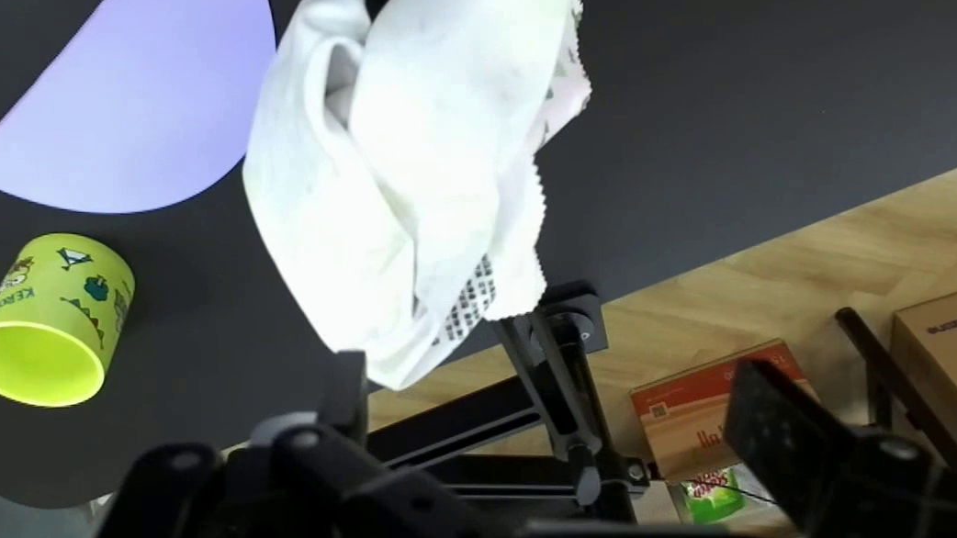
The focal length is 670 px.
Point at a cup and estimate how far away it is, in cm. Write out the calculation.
Pixel: (39, 346)
Opposite edges: (13, 399), (101, 243)
Apparent size = √((101 - 13)² + (399 - 243)²) = 179 px
Actual size ≈ 12.7 cm
Distance = focal length × actual size / apparent size = 670 × 12.7 / 179 = 47.5 cm
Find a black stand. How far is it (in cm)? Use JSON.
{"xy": [546, 397], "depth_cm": 33.3}
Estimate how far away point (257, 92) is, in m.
0.436
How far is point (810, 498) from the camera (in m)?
0.129
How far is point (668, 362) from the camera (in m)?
1.853
